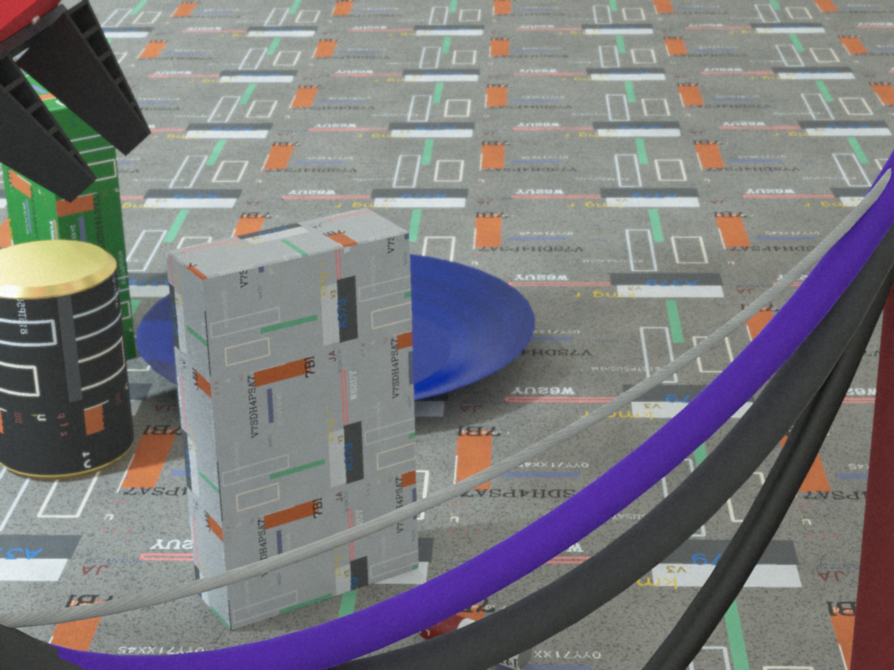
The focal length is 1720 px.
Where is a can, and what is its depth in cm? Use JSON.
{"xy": [62, 361], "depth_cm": 87.3}
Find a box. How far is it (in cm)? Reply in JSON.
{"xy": [296, 406], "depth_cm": 74.7}
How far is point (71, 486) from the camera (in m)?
0.896
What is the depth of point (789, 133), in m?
1.434
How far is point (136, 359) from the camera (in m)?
1.041
